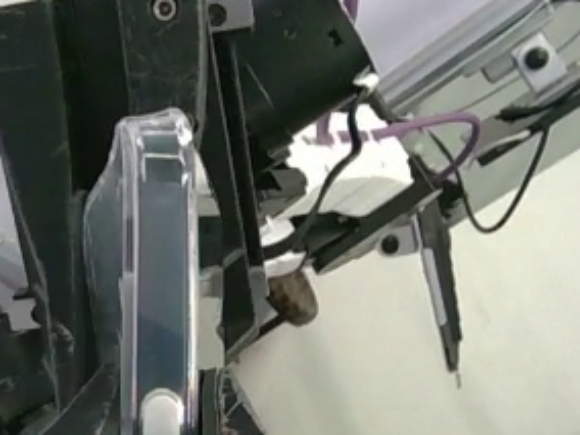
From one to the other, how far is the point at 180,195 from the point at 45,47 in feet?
0.354

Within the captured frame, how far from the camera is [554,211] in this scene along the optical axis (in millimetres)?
2700

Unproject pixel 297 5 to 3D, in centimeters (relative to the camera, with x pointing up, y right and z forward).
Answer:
(7.4, 0.2, 29.1)

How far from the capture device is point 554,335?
99.33 inches

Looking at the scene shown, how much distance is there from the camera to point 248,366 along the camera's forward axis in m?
2.882

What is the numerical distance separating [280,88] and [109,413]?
196 mm

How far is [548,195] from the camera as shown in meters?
2.732

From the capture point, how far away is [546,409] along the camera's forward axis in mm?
2440

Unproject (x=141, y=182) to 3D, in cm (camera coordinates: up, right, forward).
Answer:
(0.5, -2.1, 11.3)

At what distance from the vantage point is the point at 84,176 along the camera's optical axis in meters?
0.203

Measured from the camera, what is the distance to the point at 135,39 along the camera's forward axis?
0.665ft

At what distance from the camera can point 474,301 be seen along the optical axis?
8.763 ft

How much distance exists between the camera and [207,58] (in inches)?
8.09

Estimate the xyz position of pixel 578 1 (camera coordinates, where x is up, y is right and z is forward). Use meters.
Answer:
(0.210, 0.280, 0.840)
